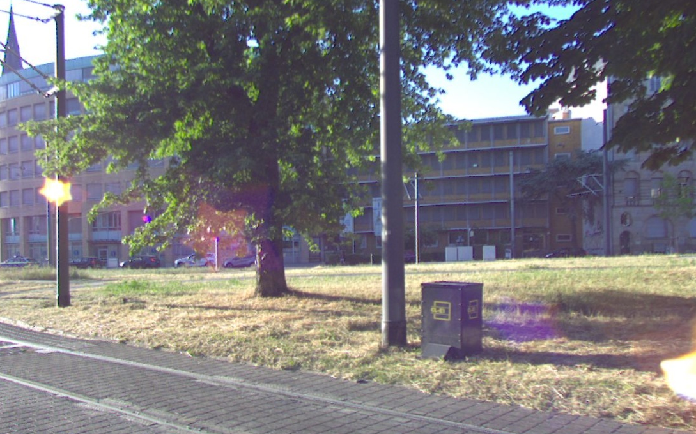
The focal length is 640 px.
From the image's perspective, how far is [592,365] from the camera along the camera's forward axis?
6.71 m

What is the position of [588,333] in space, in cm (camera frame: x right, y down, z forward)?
(319, 152, 879)

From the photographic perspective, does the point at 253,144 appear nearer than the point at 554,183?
Yes

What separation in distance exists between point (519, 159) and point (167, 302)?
69.2 meters

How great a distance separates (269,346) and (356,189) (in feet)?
20.4

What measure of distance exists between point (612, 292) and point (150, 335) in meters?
8.71

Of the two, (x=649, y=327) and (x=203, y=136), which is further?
(x=203, y=136)

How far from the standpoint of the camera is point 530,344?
8.17 meters

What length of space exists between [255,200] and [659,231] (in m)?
70.3

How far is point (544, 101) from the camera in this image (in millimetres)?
10332

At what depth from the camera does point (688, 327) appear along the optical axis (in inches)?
342

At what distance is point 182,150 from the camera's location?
14.3m

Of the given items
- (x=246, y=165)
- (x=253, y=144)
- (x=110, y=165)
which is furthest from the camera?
(x=110, y=165)

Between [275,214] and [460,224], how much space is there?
2757 inches

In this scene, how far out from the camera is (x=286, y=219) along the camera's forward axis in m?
10.9

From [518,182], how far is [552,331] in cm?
6774

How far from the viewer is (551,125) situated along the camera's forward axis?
78.2m

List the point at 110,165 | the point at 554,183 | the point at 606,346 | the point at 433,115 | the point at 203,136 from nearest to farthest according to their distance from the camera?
the point at 606,346
the point at 110,165
the point at 203,136
the point at 433,115
the point at 554,183

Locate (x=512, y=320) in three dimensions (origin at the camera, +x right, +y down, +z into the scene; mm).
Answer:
(2428, 1499, 9708)

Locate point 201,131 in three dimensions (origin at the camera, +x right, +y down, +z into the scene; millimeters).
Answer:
(-3174, -1792, 13587)

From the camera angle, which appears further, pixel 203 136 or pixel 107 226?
pixel 107 226

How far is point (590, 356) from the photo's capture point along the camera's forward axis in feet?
24.1

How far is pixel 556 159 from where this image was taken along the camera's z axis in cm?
7805
